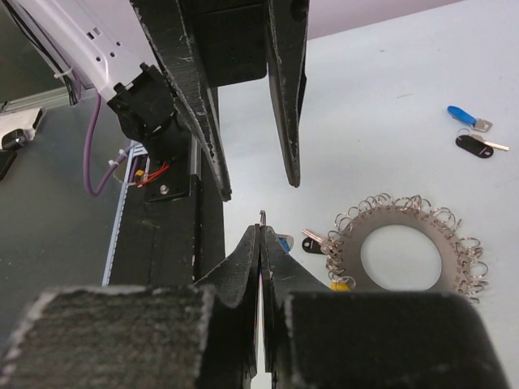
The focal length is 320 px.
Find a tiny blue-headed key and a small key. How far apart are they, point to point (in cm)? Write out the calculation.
Tiny blue-headed key: pixel (480, 125), depth ≈ 44.2 cm
Small key: pixel (492, 145), depth ≈ 42.0 cm
Gap in the image plane ≈ 3.2 cm
Depth gap = 44.2 - 42.0 = 2.2 cm
Straight-line distance = √(gap in the image plane² + depth gap²) = √(3.2² + 2.2²) = 3.9 cm
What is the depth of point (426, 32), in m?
0.603
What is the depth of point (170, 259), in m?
0.420
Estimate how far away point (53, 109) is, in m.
0.737
